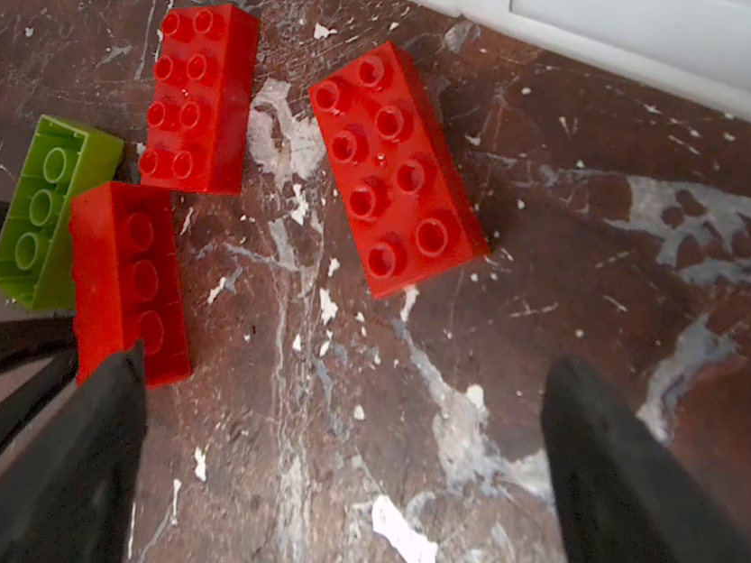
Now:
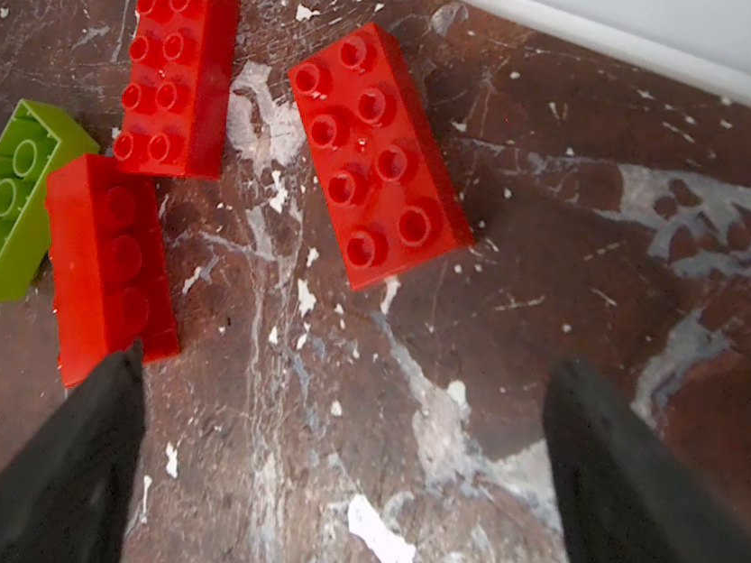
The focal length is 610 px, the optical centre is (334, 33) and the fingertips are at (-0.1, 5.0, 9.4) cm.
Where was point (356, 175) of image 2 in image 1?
[375, 188]
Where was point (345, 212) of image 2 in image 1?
[365, 224]
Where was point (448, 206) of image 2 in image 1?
[464, 217]
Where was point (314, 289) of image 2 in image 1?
[335, 297]
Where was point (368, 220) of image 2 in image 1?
[387, 231]
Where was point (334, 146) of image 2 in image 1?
[354, 161]
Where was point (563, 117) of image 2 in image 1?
[573, 131]
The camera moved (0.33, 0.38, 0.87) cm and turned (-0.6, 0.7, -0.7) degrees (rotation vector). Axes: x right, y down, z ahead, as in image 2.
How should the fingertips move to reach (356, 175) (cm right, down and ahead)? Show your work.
Same point in image 1: (375, 188)
Lens distortion: small
Without the rotation = (375, 188) rotated by (0.6, -0.7, 0.7) degrees = (366, 182)
Shift in x = 366 − 356 = 10 px
Pixels from centre = 366 − 334 = 32 px
Depth = (focal length × move right − pixels from centre × move ahead) / shift = (610 × 0.33 − 32 × 0.87) / 10 = (201.3 − 27.84) / 10 = 173.46 / 10 = 17.3 cm
Right of the camera ≈ 0.6 cm
Down from the camera ≈ 3.8 cm
From the fingertips = (right, down, depth) − fingertips = (0.6, 3.8, 17.3) − (-0.1, 5.0, 9.4) = (0.7, -1.2, 7.9) cm
Would closing now pinch that exact spot? no
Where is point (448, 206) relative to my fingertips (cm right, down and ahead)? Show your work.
Same point in image 1: (464, 217)
Lens distortion: small
Without the rotation = (464, 217) rotated by (0.6, -0.7, 0.7) degrees = (454, 211)
Shift in x = 454 − 448 = 6 px, too small to triangulate
Depth ≈ 16.0 cm
Right of the camera ≈ 3.0 cm
Down from the camera ≈ 4.3 cm
From the fingertips = (right, down, depth) − fingertips = (3.0, 4.3, 16.0) − (-0.1, 5.0, 9.4) = (3.1, -0.7, 6.6) cm
Would closing now pinch that exact spot? no
